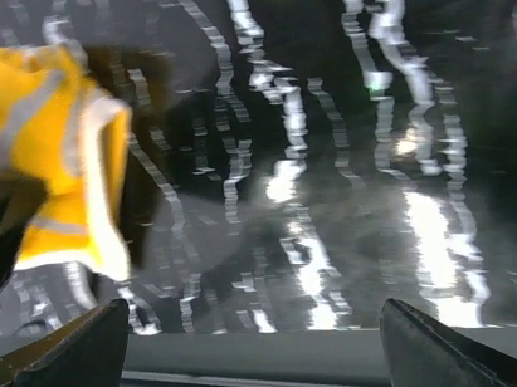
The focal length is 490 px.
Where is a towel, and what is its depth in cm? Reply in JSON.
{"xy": [45, 123], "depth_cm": 25.5}
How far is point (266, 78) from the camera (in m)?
0.21
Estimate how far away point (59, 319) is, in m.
0.40
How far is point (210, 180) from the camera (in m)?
0.25
